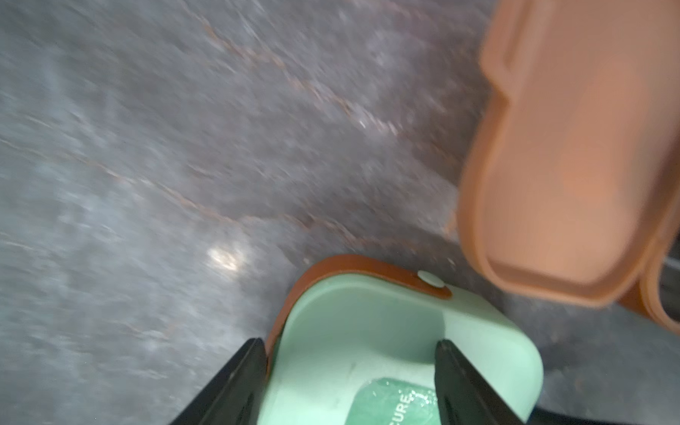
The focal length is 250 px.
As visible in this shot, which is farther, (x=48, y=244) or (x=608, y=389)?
(x=608, y=389)

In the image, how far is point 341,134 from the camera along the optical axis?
105 mm

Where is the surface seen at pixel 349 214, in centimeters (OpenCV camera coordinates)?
(0.5, 0.1, 11.1)

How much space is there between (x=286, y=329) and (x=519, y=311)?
0.11 meters

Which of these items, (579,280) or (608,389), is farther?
(608,389)

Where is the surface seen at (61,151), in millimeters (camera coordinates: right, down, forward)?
(-107, -22, 101)

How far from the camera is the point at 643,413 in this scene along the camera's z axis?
0.14m

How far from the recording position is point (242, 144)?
0.10 meters

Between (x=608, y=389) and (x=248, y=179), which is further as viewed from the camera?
(x=608, y=389)

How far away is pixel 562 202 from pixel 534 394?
74mm

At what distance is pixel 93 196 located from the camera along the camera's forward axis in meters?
0.10

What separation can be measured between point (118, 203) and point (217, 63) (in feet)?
0.22

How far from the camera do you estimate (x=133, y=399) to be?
0.397 ft

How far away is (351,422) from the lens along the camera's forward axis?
3.77 inches

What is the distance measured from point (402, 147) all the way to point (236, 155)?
6.9cm

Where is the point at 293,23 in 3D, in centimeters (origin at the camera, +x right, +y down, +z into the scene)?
(-1.8, -6.7, 9.7)

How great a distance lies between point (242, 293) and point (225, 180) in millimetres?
47

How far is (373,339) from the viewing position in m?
0.09

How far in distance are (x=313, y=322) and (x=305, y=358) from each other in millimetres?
13

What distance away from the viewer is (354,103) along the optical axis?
10.3cm

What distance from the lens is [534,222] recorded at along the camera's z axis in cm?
8.7
